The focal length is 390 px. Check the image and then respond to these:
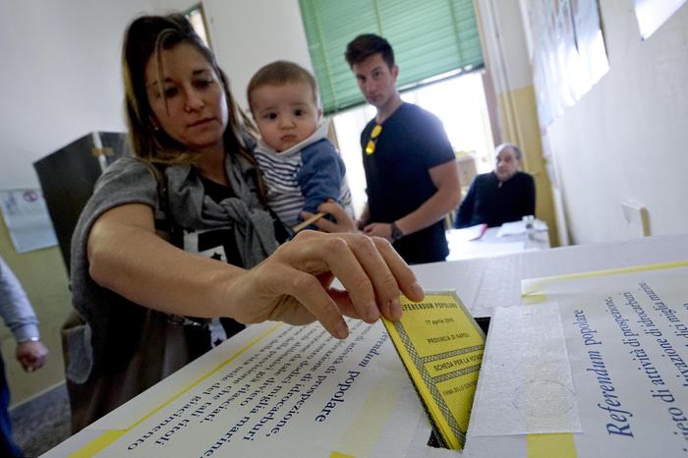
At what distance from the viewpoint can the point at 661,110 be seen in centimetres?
58

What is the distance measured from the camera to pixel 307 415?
0.30 metres

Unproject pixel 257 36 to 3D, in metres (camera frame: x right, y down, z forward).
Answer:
(-0.74, -1.64, 3.33)

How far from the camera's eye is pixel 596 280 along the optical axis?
440 millimetres

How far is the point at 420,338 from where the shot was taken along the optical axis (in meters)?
0.32

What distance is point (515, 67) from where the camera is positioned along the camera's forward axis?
289 cm

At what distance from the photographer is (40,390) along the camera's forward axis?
2.17m

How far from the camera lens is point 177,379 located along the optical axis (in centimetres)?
43

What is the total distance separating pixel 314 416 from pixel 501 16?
3277mm

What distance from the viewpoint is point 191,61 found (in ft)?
2.51

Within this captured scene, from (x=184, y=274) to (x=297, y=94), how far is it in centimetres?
73

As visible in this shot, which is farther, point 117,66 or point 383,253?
point 117,66

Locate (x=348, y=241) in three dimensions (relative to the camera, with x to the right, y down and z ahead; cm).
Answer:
(0, 1, 37)

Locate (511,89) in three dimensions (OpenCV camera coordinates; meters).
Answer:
(1.26, -1.04, 2.93)

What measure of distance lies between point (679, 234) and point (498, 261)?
226 millimetres

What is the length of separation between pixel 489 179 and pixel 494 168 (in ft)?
0.28

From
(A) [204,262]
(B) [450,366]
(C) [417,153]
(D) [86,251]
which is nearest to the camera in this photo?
(B) [450,366]

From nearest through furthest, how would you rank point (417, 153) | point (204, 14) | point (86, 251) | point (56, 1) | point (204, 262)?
point (204, 262)
point (86, 251)
point (417, 153)
point (56, 1)
point (204, 14)

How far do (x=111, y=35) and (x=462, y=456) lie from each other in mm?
3709

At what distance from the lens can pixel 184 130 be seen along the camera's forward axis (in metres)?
0.78

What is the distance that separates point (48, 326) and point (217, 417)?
2629 millimetres

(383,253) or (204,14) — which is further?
(204,14)

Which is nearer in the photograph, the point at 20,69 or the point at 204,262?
the point at 204,262
